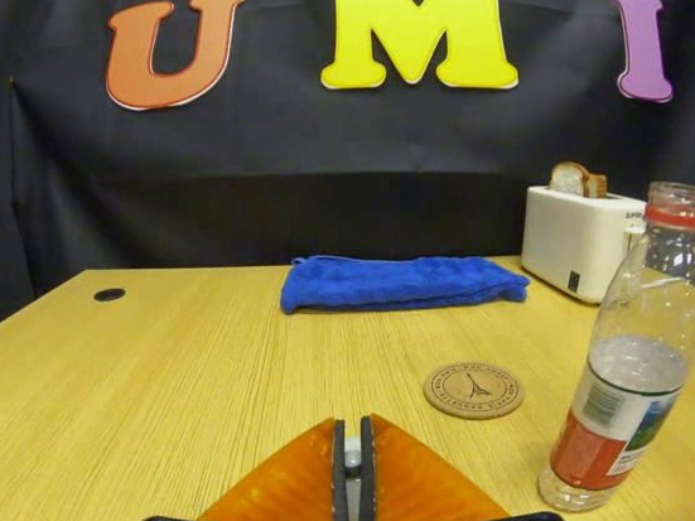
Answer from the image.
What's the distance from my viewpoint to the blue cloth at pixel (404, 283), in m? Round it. ~0.52 m
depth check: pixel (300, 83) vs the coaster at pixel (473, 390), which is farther pixel (300, 83)
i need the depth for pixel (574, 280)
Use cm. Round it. ~49 cm
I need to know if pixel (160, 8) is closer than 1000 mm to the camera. yes
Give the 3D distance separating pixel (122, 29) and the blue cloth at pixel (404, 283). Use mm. ~792 mm
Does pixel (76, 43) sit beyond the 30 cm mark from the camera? yes
